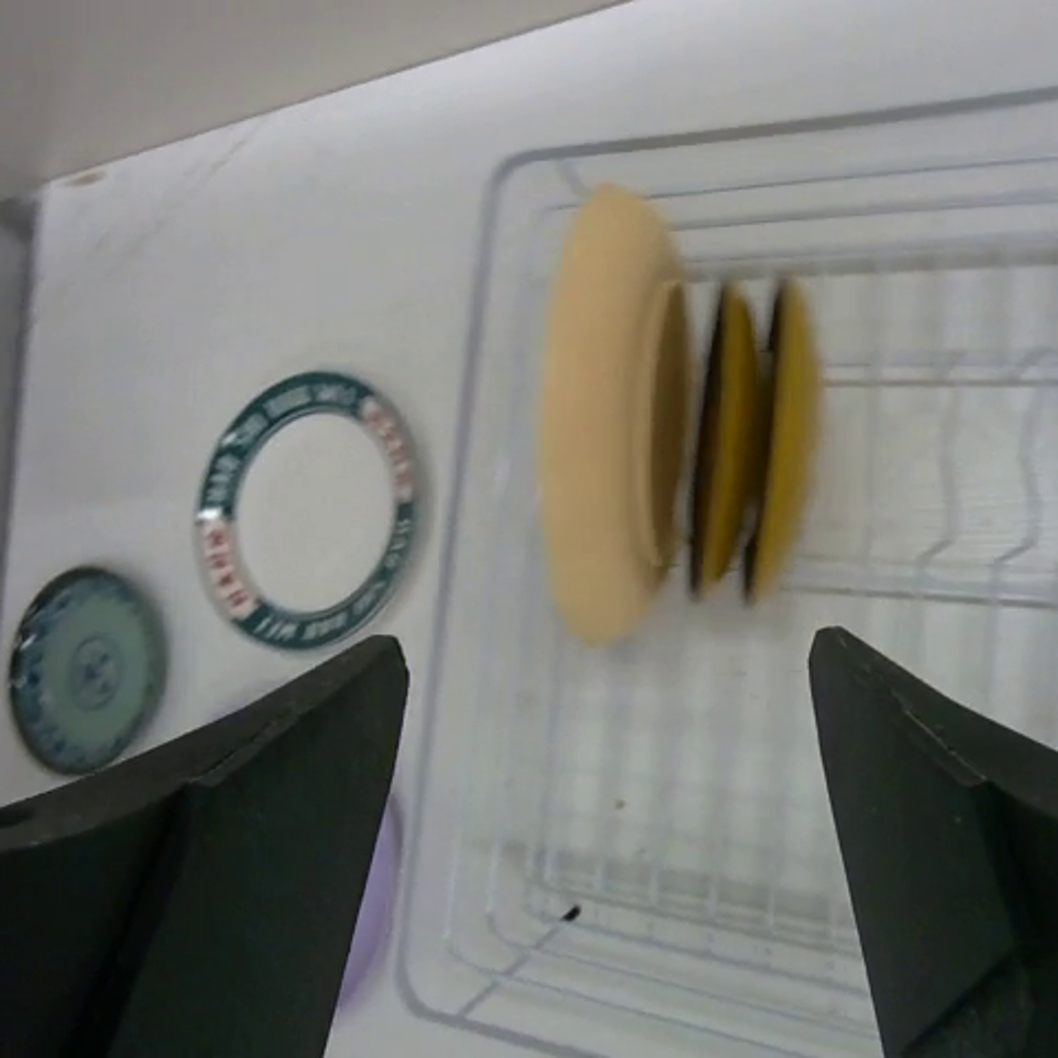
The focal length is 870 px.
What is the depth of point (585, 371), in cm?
28.8
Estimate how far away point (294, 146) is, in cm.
62.6
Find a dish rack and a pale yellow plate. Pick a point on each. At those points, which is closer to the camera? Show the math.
Dish rack: pixel (624, 887), depth ≈ 46.5 cm
Pale yellow plate: pixel (616, 395), depth ≈ 30.2 cm
Compare the depths: 30.2 < 46.5
Answer: pale yellow plate
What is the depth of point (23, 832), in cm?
6.8
